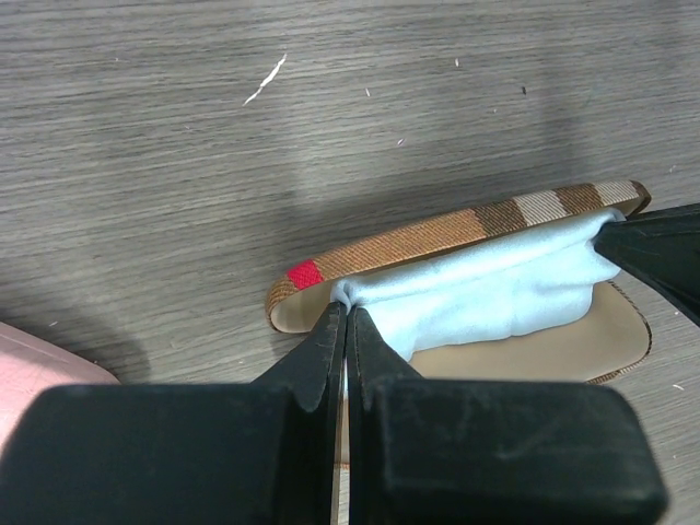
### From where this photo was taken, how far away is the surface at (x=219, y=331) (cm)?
18.5 centimeters

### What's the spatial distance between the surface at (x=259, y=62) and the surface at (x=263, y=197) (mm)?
52 millimeters

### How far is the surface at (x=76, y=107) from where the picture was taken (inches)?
6.1 inches

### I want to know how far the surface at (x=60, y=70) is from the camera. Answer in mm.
151 millimeters

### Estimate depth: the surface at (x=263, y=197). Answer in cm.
17.8 centimeters

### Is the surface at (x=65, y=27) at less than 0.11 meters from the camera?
no

